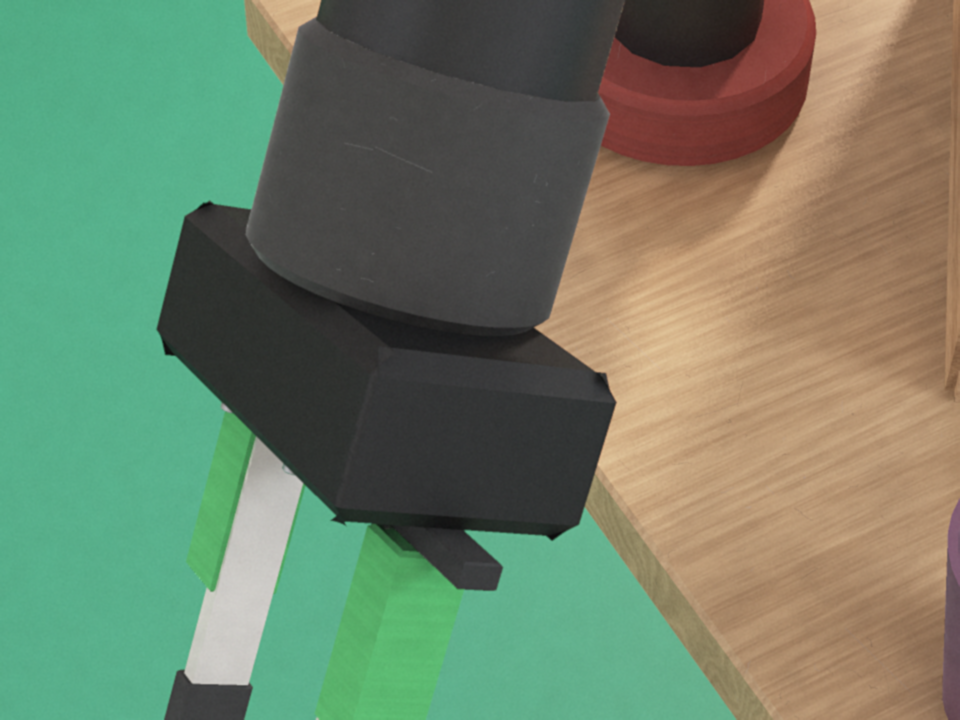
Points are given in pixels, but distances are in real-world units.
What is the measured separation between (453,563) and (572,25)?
10.9cm

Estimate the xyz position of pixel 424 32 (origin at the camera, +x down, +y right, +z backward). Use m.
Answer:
(-0.064, -0.011, -0.458)

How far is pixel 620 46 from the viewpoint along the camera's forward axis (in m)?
0.897

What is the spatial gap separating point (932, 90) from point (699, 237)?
126 mm

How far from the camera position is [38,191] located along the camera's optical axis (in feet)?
5.694

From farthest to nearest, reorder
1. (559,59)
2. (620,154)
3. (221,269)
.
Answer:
1. (620,154)
2. (221,269)
3. (559,59)

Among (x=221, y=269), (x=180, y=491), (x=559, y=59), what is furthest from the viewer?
(x=180, y=491)

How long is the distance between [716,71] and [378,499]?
0.465 m

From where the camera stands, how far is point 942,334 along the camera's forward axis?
851 millimetres

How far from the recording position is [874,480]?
809mm

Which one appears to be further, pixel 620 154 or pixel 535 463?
pixel 620 154

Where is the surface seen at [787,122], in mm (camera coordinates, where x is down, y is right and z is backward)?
(-92, 119, -909)

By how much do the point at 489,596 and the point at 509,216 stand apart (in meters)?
1.057

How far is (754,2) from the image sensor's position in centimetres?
88.1

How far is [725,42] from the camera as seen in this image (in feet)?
2.901

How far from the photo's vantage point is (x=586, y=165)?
480 millimetres

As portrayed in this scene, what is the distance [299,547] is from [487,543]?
0.123 m

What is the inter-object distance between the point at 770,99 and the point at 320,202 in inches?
17.59

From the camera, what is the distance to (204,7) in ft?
6.118

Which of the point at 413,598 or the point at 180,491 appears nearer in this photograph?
the point at 413,598

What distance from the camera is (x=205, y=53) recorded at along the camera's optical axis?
1831 mm

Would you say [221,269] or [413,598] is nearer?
[413,598]

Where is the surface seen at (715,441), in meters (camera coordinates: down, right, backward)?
(0.029, 0.082, -0.820)
